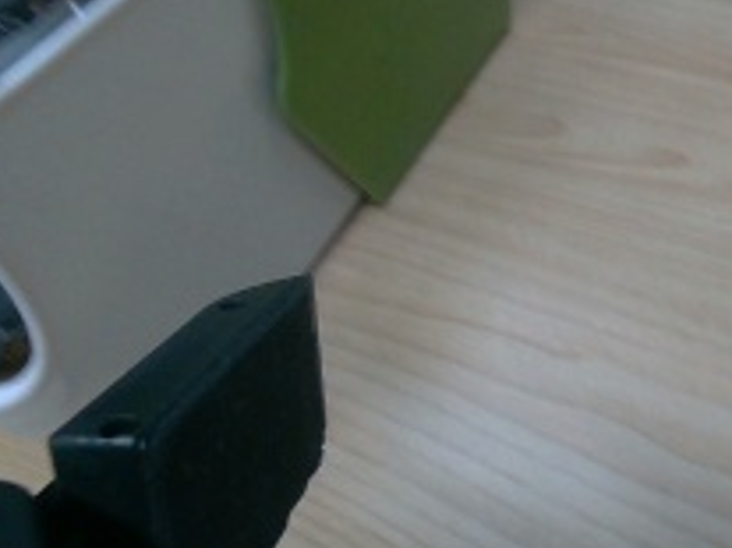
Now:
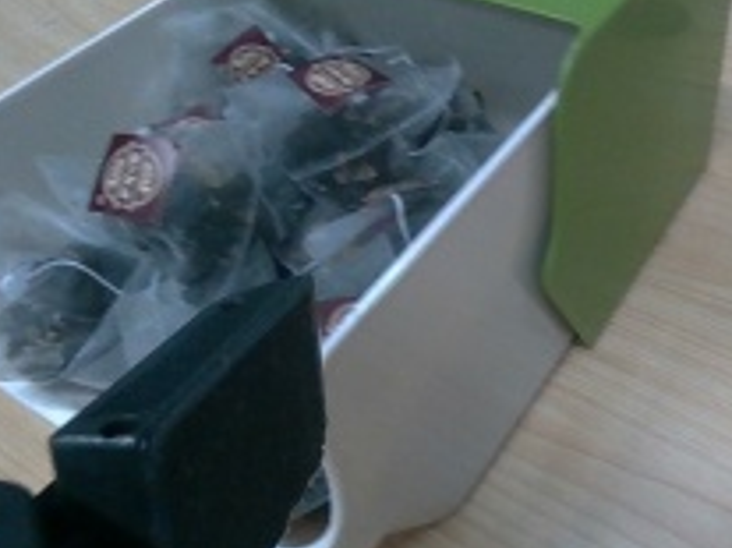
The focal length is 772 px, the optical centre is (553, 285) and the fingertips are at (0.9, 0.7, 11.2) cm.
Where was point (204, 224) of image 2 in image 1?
out of view
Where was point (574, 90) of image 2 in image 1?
out of view
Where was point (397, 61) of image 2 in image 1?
out of view
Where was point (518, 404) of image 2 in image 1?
[295, 258]
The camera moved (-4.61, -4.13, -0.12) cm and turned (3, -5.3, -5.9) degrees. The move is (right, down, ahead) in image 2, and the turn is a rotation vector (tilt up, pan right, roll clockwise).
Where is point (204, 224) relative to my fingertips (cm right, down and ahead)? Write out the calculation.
In image 1: out of view, so can't triangulate
Depth ≈ 19.3 cm
Right of the camera = (x - centre x) · depth / focal length = (204 - 553) · 19.3 / 772 = -8.7 cm
Down from the camera = (y - centre y) · depth / focal length = (224 - 285) · 19.3 / 772 = -1.5 cm
From the fingertips = (right, down, depth) - fingertips = (-8.7, -1.5, 19.3) - (0.9, 0.7, 11.2) = (-9.6, -2.2, 8.1) cm
Between the fingers? no
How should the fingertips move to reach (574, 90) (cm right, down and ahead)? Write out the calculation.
In image 1: out of view, so can't triangulate
Depth ≈ 18.8 cm
Right of the camera = (x - centre x) · depth / focal length = (574 - 553) · 18.8 / 772 = 0.5 cm
Down from the camera = (y - centre y) · depth / focal length = (90 - 285) · 18.8 / 772 = -4.7 cm
From the fingertips = (right, down, depth) - fingertips = (0.5, -4.7, 18.8) - (0.9, 0.7, 11.2) = (-0.4, -5.4, 7.6) cm
Between the fingers? no
